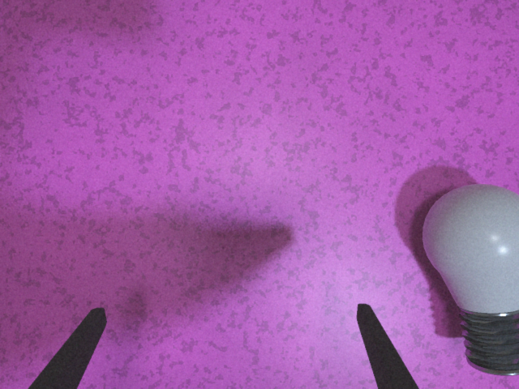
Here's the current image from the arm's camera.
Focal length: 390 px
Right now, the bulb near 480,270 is 9.8 cm from the gripper tips.
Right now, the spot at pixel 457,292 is 9.9 cm from the gripper tips.
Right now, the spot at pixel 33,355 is 12.2 cm from the gripper tips.
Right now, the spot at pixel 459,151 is 13.8 cm from the gripper tips.
